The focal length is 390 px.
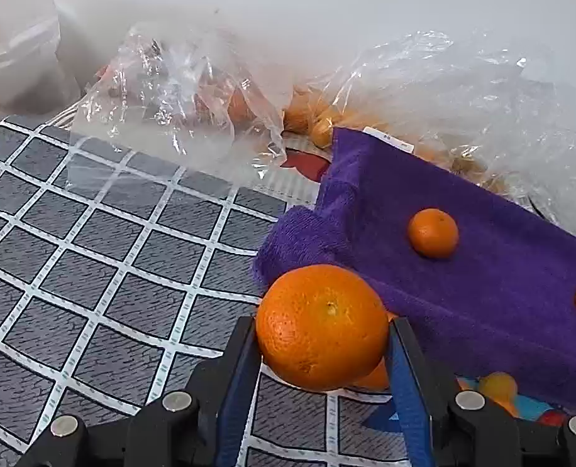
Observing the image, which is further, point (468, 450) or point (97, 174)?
point (97, 174)

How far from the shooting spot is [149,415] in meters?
0.07

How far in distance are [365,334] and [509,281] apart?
255 millimetres

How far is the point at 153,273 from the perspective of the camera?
0.21 meters

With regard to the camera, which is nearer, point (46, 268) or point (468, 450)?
point (468, 450)

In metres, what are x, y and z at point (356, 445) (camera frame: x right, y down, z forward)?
(0.030, 0.100, 0.159)

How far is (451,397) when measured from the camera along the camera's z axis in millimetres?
75

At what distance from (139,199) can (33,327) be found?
0.380ft

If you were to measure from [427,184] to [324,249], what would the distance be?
0.20m

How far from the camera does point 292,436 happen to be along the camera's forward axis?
0.513 feet

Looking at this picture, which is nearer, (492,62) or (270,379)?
(270,379)

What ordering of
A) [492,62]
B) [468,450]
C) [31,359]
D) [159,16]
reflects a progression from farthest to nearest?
[159,16] > [492,62] > [31,359] > [468,450]

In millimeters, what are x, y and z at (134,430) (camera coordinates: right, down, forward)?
(-32, 40, 67)

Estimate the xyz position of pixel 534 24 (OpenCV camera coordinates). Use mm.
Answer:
(308, -269, 365)

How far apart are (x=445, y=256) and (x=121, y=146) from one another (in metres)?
0.26

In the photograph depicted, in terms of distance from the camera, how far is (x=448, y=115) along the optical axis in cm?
40.5

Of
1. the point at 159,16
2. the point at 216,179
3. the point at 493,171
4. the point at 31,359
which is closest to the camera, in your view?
the point at 31,359

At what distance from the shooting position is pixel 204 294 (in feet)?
0.68

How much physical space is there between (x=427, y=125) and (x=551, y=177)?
7.03 inches

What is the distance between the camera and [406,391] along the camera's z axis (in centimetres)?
8.7

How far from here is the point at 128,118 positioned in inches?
11.04

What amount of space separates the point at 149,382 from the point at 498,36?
1.664 feet

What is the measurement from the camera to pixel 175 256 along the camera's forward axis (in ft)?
0.73
